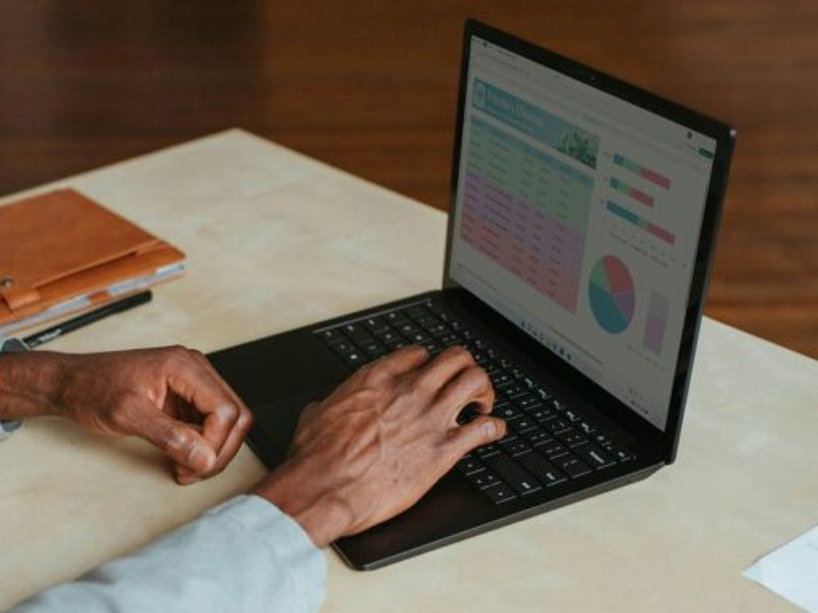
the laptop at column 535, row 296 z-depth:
1.33 m
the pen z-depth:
1.45 m
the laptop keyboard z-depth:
1.29 m
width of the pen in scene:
0.01 m
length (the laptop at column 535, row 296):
0.37 m
